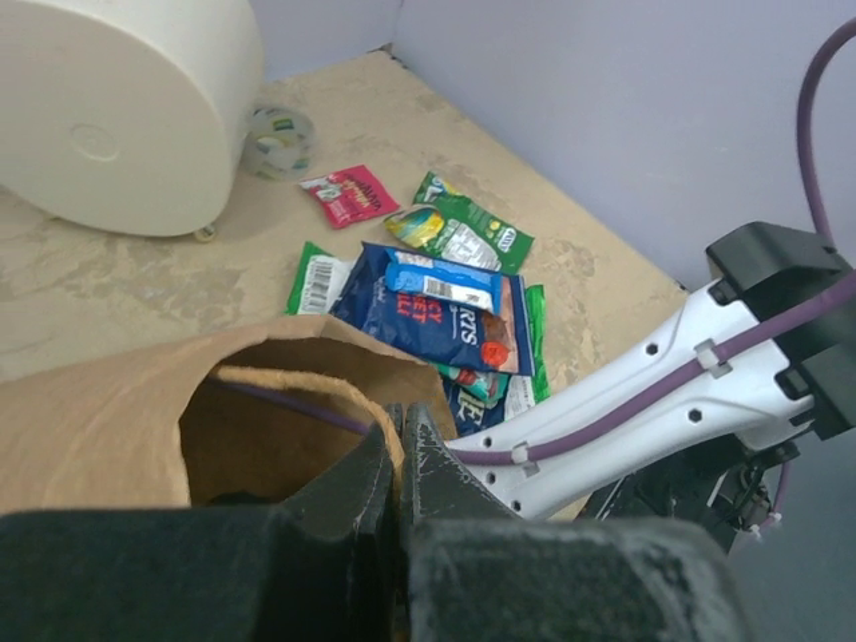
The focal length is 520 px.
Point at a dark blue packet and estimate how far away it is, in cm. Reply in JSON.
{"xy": [438, 331], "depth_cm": 51.2}
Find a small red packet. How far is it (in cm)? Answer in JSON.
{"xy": [352, 194], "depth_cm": 67.2}
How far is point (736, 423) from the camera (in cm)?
22.0
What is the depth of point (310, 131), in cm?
65.7
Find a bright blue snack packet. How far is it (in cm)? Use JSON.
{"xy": [411, 273], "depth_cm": 52.7}
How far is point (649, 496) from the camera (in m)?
0.543
